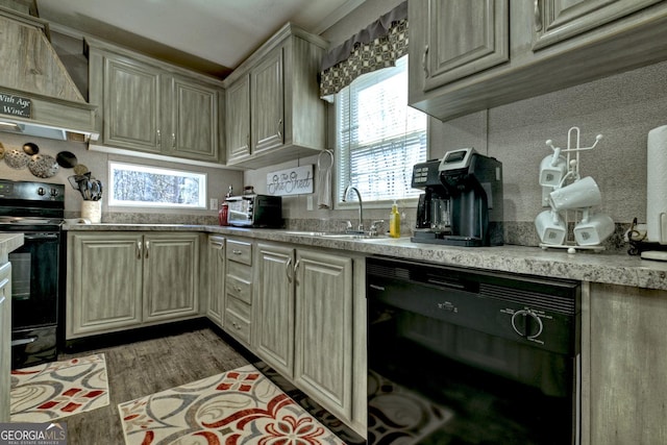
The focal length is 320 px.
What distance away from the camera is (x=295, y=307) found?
1760 mm

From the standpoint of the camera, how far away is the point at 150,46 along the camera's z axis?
3.04m

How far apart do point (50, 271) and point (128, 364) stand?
0.86 metres

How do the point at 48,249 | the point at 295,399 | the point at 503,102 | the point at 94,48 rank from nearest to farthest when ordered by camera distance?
the point at 503,102 → the point at 295,399 → the point at 48,249 → the point at 94,48

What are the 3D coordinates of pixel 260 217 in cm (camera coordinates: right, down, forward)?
(-66, -5, 284)

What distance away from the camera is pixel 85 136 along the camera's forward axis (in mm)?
2666

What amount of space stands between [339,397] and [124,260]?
2114mm

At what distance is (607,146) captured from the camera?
1.22m

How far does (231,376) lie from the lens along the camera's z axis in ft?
6.79

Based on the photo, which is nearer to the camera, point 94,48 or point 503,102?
point 503,102

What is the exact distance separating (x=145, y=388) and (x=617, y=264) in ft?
7.67

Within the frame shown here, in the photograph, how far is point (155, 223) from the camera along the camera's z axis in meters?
3.29

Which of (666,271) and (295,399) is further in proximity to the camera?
(295,399)

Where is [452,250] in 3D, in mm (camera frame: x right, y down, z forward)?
(394, 93, 1051)

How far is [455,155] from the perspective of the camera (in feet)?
4.20

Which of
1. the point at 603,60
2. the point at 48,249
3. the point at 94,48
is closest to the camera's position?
the point at 603,60

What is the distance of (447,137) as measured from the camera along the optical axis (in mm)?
1754

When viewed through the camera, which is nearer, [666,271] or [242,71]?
[666,271]

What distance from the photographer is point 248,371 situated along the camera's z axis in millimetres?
2150

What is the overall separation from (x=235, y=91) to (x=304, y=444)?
303 cm

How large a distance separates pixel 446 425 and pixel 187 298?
2.49 metres

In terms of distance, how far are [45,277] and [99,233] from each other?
436 mm

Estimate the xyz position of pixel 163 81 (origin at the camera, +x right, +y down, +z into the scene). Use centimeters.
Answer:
(-162, -134, 302)
